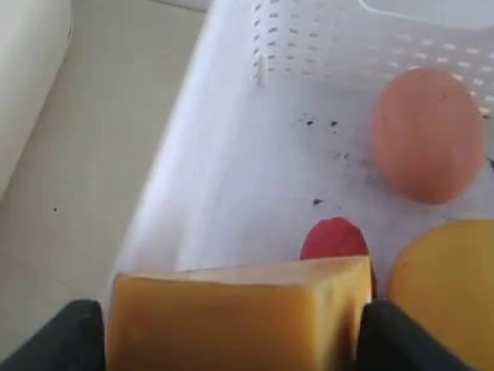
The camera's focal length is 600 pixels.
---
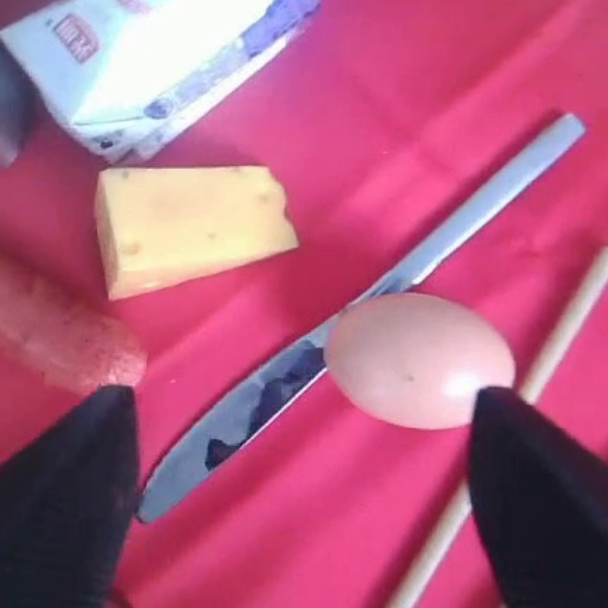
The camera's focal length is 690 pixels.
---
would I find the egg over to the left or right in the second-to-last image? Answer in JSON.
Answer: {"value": "right"}
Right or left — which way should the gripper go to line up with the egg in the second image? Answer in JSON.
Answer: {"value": "right"}
